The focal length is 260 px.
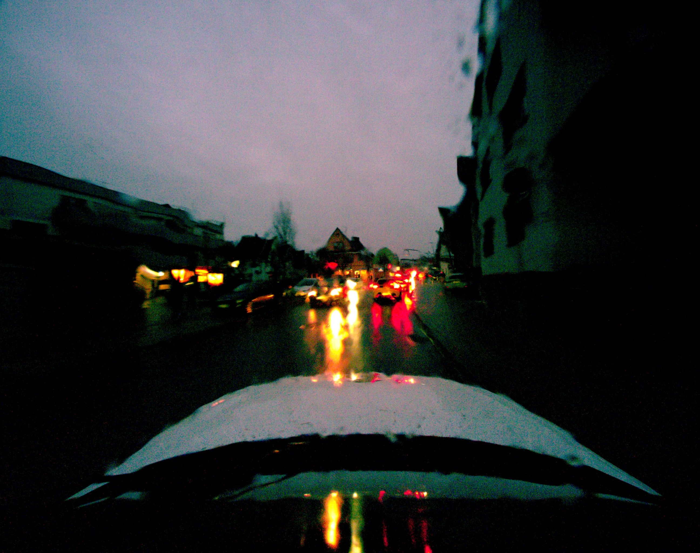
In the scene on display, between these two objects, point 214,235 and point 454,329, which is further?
point 214,235

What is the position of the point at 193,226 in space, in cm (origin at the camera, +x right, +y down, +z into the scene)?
(-2165, -648, 3521)

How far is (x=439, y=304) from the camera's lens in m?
12.8

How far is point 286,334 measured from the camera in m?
6.99

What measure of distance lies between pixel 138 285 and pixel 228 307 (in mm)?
3803

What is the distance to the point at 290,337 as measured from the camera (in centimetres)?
691

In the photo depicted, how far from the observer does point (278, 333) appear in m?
7.15

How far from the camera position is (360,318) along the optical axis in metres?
9.36

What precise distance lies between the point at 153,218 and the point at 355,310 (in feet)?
97.3

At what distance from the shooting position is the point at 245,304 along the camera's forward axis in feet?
38.3

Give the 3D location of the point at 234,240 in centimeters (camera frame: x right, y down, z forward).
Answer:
(-952, -266, 2066)

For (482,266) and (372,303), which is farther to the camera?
(372,303)

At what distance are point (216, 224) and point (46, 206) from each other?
19417 mm

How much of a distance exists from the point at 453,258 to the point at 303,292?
1954cm

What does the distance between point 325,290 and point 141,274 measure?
8496 millimetres

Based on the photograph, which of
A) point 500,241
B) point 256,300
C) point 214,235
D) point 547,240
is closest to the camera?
point 547,240

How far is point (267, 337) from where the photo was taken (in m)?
6.88

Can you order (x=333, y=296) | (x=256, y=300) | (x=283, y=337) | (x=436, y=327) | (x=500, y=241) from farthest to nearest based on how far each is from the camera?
(x=333, y=296)
(x=256, y=300)
(x=500, y=241)
(x=436, y=327)
(x=283, y=337)

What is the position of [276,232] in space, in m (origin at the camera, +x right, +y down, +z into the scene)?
(-5.12, -2.76, 17.09)

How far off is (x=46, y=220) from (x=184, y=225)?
13792mm

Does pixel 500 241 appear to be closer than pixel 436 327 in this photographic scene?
No

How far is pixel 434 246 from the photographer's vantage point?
146 ft

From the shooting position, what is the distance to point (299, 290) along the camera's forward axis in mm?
19235
